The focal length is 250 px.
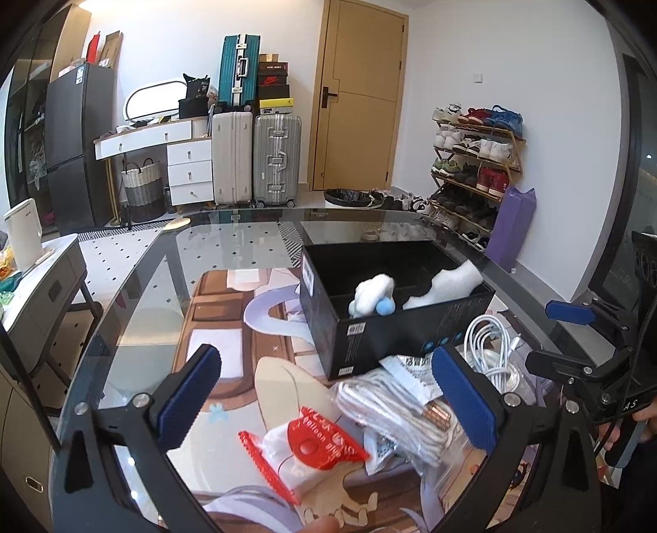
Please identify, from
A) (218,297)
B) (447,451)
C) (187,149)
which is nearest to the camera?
(447,451)

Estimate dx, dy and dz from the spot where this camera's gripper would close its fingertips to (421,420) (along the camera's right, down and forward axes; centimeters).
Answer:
(6.2, 6.2, 0.6)

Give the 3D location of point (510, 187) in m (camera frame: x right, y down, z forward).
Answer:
(1.042, -0.483, 1.100)

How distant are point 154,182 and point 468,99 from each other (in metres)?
2.526

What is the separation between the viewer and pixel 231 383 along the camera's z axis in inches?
7.57

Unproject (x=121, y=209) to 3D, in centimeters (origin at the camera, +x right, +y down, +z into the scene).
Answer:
(-173.8, -53.4, 156.2)

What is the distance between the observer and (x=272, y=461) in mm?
123

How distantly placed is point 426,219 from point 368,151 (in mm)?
2026

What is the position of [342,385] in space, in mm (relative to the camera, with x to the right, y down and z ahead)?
(11, 79, 164)

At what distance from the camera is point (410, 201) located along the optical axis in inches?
80.29

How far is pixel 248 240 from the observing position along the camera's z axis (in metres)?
0.437

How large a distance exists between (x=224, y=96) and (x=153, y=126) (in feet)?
1.814

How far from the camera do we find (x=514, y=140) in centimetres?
100.9

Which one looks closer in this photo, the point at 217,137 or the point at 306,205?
the point at 217,137

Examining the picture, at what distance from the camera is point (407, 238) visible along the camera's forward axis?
53.0 centimetres

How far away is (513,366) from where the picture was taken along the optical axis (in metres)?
0.188

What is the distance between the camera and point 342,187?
250.7cm

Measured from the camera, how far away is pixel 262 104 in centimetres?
151.1

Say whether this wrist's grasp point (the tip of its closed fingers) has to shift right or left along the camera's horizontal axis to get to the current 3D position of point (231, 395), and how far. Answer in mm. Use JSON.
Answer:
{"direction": "left", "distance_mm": 79}

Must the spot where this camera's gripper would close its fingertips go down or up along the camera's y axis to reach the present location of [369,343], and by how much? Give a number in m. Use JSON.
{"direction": "down", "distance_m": 0.021}

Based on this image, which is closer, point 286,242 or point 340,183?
point 286,242

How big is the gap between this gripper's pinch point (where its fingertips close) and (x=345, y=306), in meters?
0.160

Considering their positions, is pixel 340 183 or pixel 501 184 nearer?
pixel 501 184

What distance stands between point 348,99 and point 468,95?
1.118m

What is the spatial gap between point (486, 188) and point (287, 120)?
4.640 ft

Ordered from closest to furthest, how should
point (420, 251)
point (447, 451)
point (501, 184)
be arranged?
point (447, 451) → point (420, 251) → point (501, 184)

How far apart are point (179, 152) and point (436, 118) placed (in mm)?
1885
